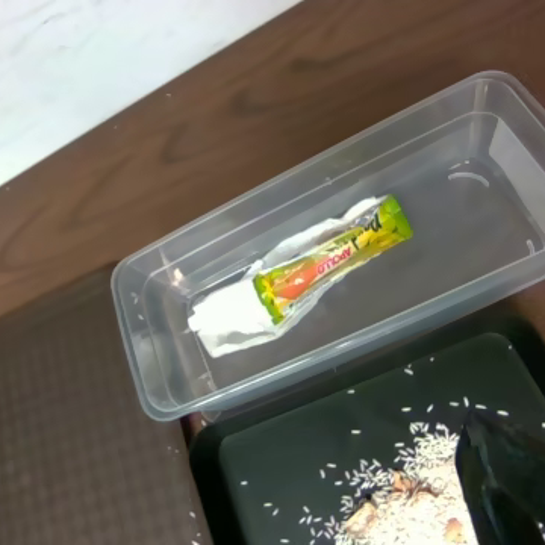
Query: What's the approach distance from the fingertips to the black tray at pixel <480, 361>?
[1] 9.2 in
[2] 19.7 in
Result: 1
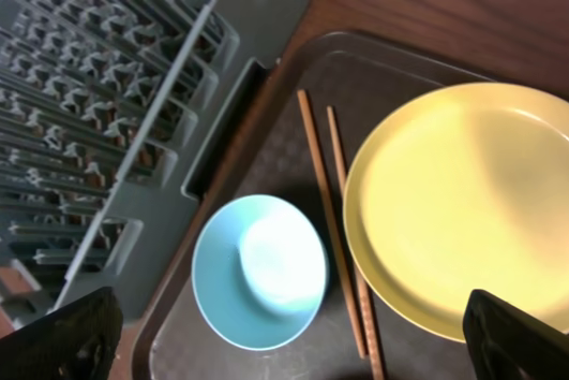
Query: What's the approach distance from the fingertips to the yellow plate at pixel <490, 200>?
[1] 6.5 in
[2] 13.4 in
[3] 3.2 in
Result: 1
